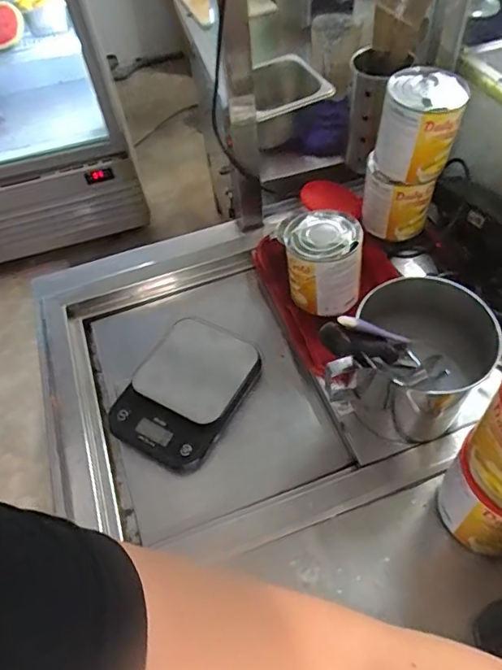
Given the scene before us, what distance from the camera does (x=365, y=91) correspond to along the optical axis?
2.542 ft

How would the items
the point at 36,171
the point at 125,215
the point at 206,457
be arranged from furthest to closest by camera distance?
the point at 125,215 → the point at 36,171 → the point at 206,457

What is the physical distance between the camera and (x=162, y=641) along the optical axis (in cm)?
19.5

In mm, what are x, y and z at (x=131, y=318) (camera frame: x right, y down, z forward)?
(-189, -26, 795)

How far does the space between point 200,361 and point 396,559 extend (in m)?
0.332

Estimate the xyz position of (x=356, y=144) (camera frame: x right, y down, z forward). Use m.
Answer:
(0.179, -0.325, 0.858)

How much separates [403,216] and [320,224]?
16.4cm

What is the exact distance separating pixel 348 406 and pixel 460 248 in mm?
321

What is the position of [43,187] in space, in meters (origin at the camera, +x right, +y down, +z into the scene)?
(-0.744, -0.529, 1.806)

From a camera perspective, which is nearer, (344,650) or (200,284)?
(344,650)

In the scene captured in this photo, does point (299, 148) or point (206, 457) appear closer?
point (206, 457)

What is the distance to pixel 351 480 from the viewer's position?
57.5cm

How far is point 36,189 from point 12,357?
614 mm

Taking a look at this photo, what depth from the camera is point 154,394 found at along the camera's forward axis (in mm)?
650

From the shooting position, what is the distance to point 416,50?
78.6 centimetres

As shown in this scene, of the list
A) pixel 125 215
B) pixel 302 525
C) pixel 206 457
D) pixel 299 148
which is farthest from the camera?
pixel 125 215

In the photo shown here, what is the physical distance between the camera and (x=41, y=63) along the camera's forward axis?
1795 mm

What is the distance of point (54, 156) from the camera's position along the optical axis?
5.682 feet

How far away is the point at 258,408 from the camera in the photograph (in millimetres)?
688

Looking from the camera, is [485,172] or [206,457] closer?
[206,457]

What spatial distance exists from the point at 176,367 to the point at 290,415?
165 mm

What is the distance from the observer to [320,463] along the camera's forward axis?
62.1 cm

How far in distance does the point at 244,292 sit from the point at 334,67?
53.5 cm
